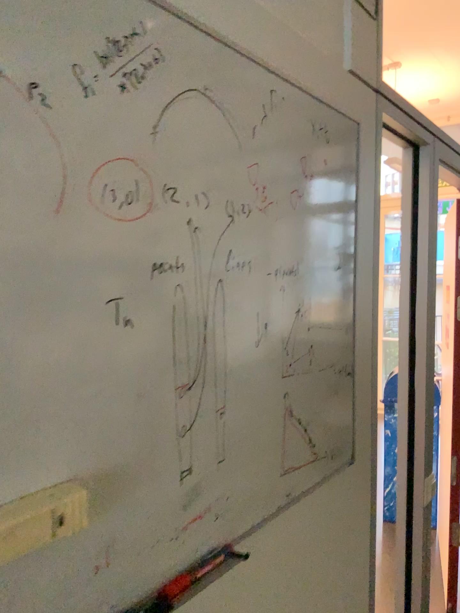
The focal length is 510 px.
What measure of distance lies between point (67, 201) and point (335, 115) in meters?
0.70

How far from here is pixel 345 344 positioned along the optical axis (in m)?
1.09

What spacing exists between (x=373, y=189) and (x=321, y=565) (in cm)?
83

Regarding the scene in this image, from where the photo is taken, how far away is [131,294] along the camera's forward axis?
1.99 ft

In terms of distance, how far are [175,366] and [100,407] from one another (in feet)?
0.41

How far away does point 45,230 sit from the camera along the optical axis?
0.51m

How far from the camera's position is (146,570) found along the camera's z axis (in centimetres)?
64

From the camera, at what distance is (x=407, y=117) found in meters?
1.46

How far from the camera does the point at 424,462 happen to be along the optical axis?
5.35ft

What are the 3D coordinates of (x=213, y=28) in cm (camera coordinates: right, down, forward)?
(-2, -38, 72)

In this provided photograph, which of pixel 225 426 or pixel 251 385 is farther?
pixel 251 385

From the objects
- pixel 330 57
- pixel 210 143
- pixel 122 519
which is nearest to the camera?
pixel 122 519

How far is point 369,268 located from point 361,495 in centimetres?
54

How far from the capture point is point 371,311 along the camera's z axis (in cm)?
122

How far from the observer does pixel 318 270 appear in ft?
3.24

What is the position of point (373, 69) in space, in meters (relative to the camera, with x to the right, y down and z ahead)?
(0.37, -0.60, 1.32)

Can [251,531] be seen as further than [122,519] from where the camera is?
Yes

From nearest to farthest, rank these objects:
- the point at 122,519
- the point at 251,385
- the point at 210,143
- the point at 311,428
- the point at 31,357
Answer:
the point at 31,357, the point at 122,519, the point at 210,143, the point at 251,385, the point at 311,428

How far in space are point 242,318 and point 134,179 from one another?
286mm

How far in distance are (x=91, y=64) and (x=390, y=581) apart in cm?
178

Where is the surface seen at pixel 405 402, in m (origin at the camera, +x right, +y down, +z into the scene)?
(0.56, 0.33, 1.63)

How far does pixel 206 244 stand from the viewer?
2.34 ft

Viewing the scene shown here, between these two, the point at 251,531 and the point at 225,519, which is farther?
the point at 251,531
